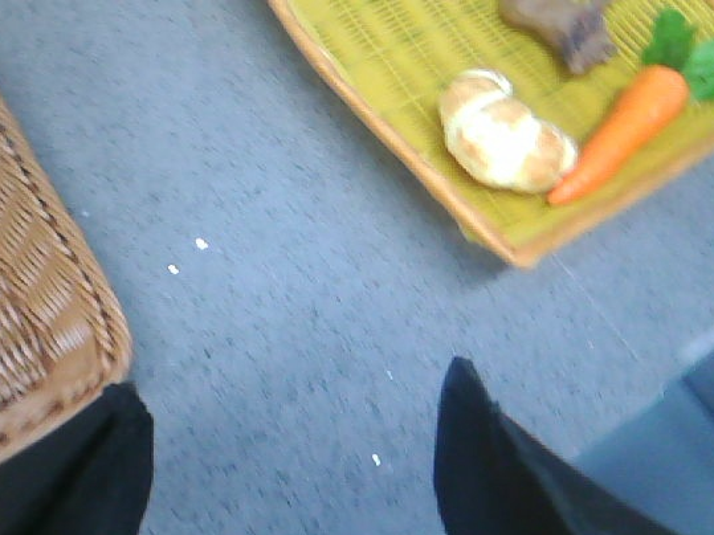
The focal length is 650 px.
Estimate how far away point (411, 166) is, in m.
0.367
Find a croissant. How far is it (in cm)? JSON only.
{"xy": [513, 151], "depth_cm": 39.7}
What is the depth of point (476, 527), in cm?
10.2
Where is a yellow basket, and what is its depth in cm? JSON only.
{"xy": [390, 53], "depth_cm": 48.4}
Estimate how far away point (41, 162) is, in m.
0.410
